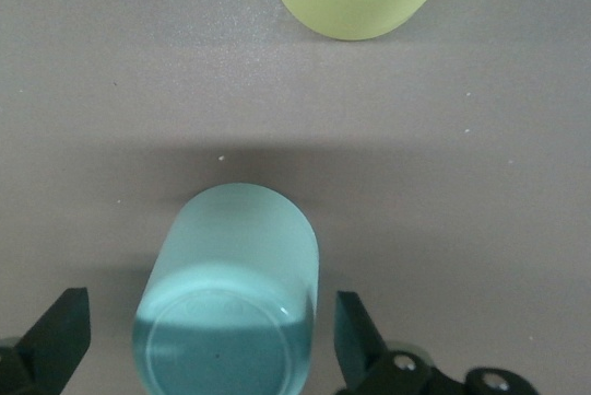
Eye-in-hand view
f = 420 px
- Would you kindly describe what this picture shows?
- A pale blue, cup-like object lies between two black gripper fingers on a grey surface, with part of a yellow-green object at the top edge.
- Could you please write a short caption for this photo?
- A robot gripper is poised around a light blue cup on a grey surface.
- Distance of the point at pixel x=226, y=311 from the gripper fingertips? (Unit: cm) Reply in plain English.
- 4.3 cm away.
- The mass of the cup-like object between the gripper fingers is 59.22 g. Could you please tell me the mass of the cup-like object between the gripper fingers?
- 59.22 g
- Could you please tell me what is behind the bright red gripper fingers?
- The gripper fingers are black, not red.
